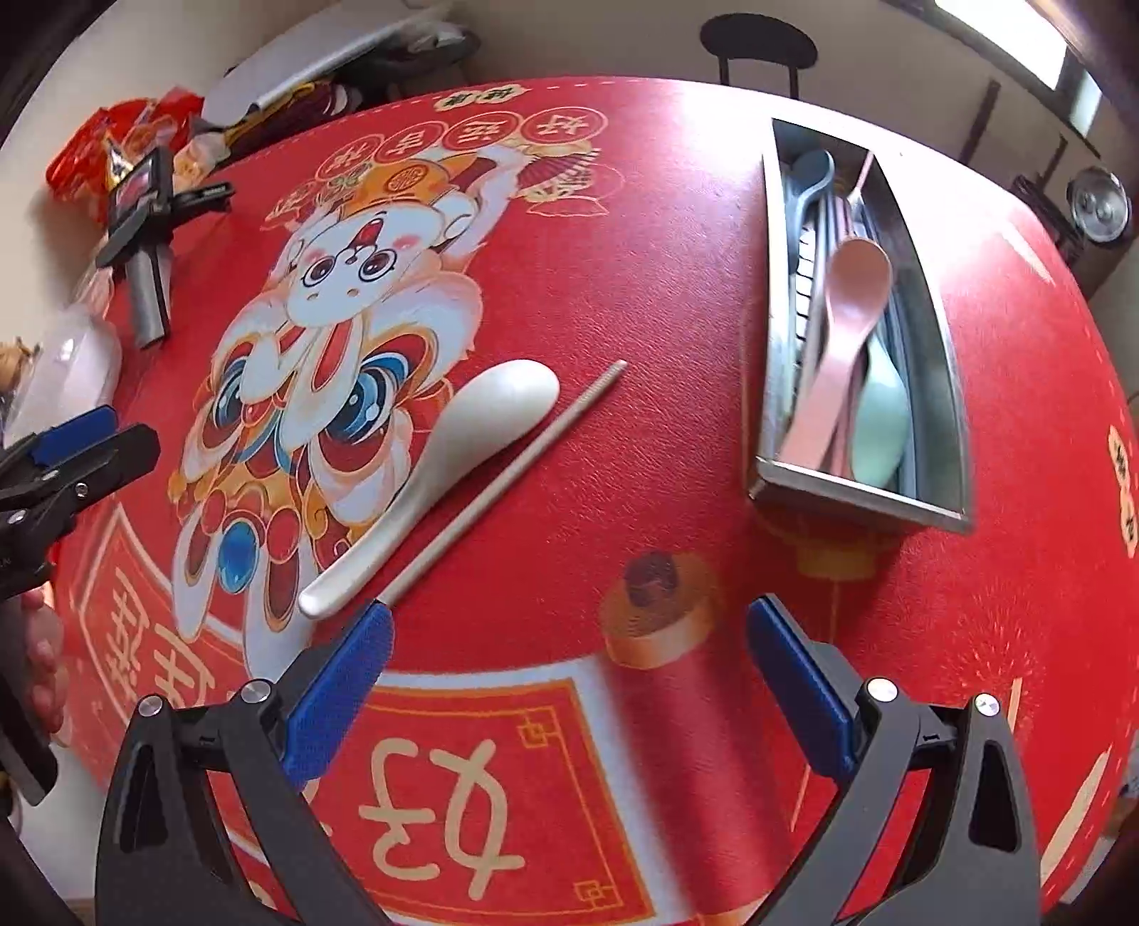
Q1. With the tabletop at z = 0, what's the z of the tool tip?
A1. about 3.3 cm

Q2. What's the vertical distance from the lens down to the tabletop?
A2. about 16.7 cm

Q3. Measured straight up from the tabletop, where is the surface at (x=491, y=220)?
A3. about 0.0 cm

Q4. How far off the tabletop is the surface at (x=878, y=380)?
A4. about 2.3 cm

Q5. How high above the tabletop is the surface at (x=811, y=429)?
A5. about 1.9 cm

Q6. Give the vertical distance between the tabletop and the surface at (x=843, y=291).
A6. about 2.1 cm

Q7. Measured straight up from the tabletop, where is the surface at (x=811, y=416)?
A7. about 2.0 cm

